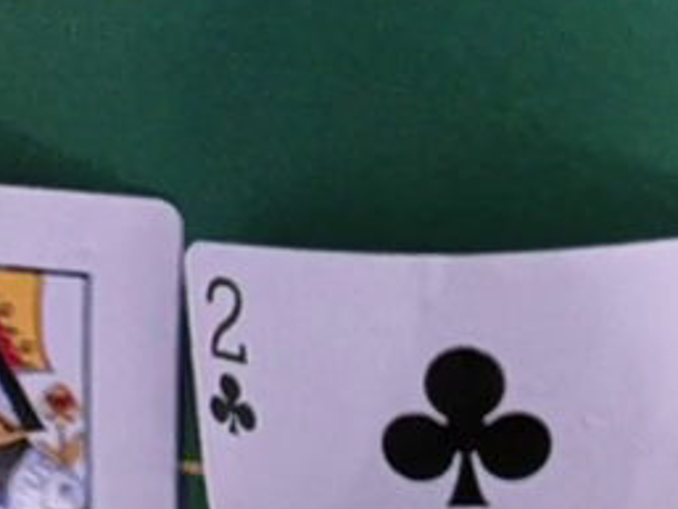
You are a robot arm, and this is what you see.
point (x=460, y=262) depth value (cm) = 8
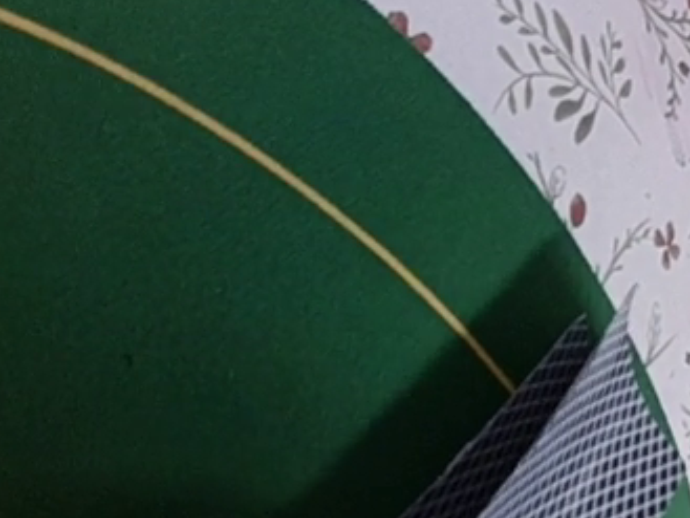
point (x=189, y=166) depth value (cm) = 10
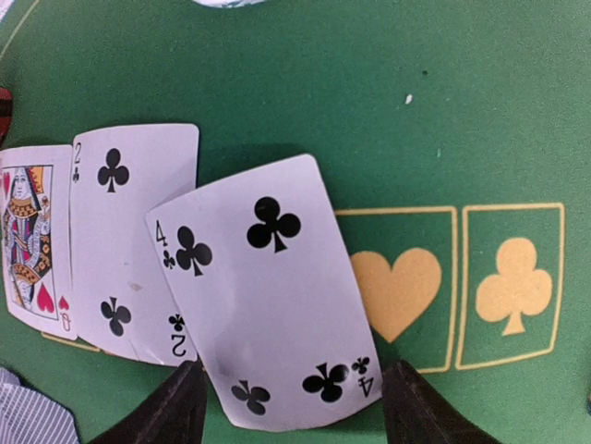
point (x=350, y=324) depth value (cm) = 9
